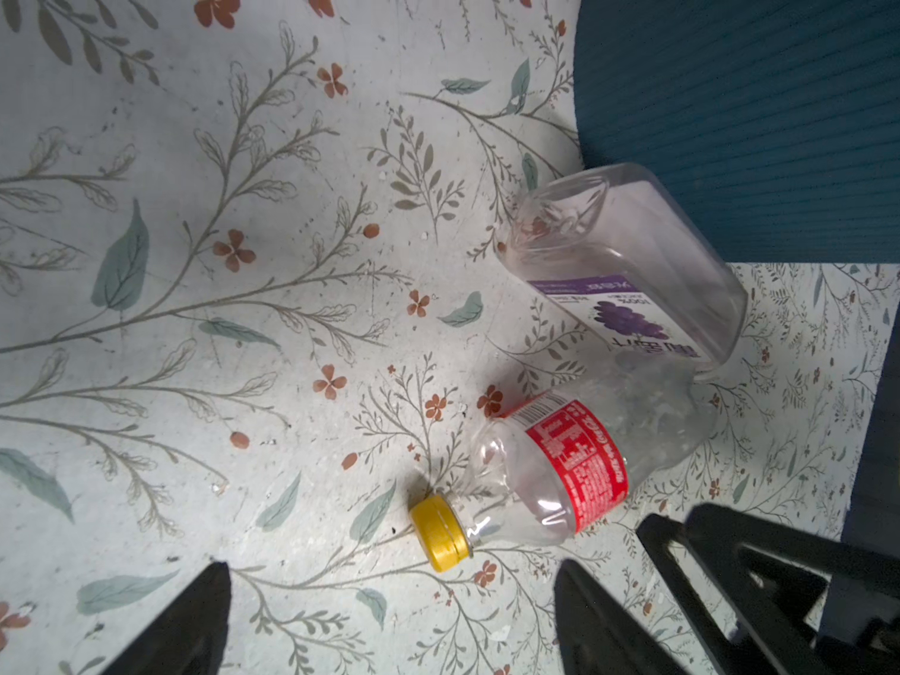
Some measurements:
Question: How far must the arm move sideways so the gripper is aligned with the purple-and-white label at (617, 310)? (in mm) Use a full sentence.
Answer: The lateral offset of the purple-and-white label at (617, 310) from the gripper fingertips is 116 mm to the right.

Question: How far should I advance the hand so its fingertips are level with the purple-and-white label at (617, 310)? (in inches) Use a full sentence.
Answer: The approach depth from the fingertips to the purple-and-white label at (617, 310) is about 5 in.

